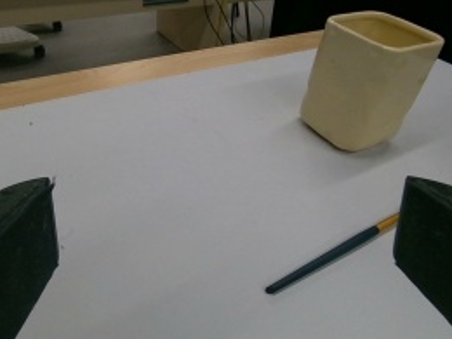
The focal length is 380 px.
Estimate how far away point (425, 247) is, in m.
0.09
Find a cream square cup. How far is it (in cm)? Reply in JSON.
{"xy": [376, 53], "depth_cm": 30.3}
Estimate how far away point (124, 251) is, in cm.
26.2
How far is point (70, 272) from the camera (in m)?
0.25
